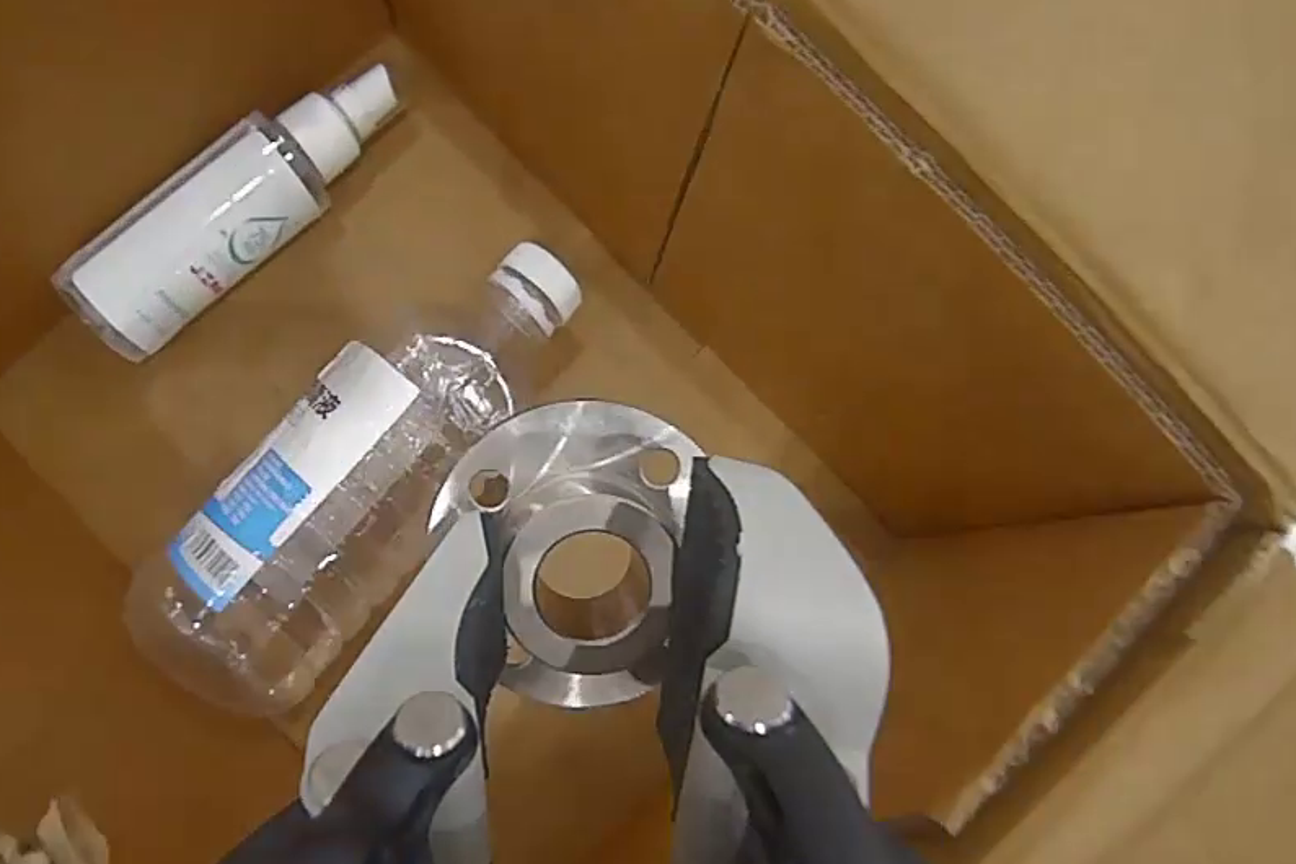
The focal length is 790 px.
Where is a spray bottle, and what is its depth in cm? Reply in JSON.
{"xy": [204, 222], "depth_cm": 26.5}
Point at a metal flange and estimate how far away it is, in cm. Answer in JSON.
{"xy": [559, 450], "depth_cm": 12.5}
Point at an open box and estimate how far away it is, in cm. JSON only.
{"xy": [889, 269], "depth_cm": 17.8}
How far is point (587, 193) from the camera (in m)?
0.277
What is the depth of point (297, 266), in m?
0.297
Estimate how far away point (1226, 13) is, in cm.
12.2
